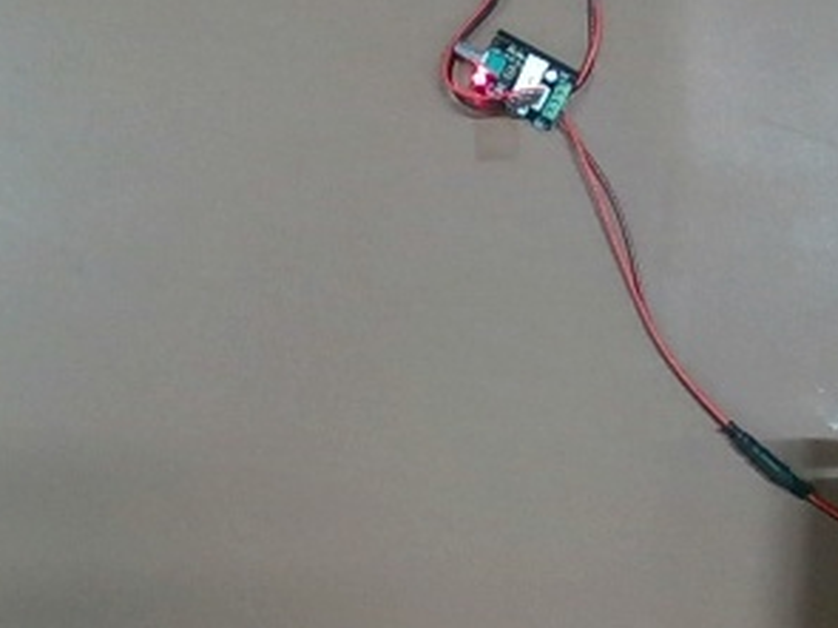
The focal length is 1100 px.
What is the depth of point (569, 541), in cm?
61.0
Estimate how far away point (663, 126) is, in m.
0.589
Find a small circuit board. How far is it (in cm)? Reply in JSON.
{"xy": [521, 75], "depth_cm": 57.6}
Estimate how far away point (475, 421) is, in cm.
60.3
